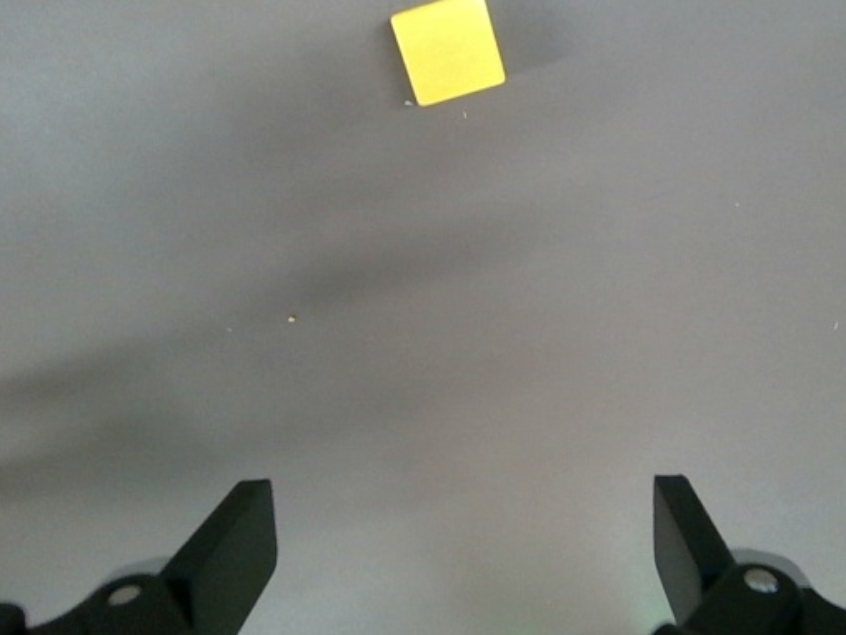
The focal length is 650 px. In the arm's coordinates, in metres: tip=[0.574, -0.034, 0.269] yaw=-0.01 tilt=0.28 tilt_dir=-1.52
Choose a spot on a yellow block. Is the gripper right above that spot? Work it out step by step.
Yellow block: pixel (450, 45)
Spot straight below the gripper: (477, 182)
Offset right in the image ≈ -0.012 m
Offset up in the image ≈ 0.089 m
Image right, in the arm's axes = (cos(yaw), sin(yaw)) = (cos(-0.01), sin(-0.01)) = (1.000, -0.010)
Image up, in the arm's axes = (-sin(yaw), cos(yaw)) = (0.010, 1.000)
Move = offset right × image right + offset up × image up = -0.012 × (1.000, -0.010) + 0.089 × (0.010, 1.000) = (-0.011, 0.089) m
Target = tip + move = (0.574, -0.034) + (-0.011, 0.089) = (0.563, 0.055) m
Distance to move = √((-0.011)² + 0.089²) = 0.090 m
Lined up (within 0.02 m)? 0.090 ≥ 0.02, so no
